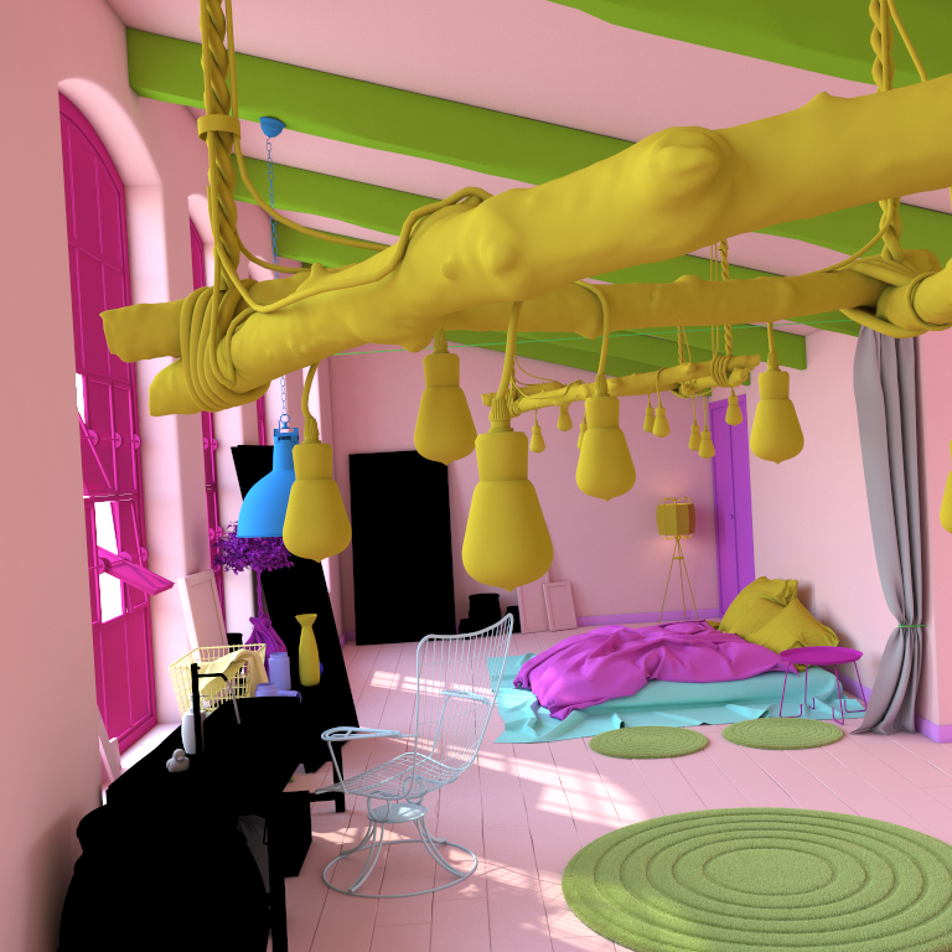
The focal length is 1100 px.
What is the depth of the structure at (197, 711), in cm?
463.7
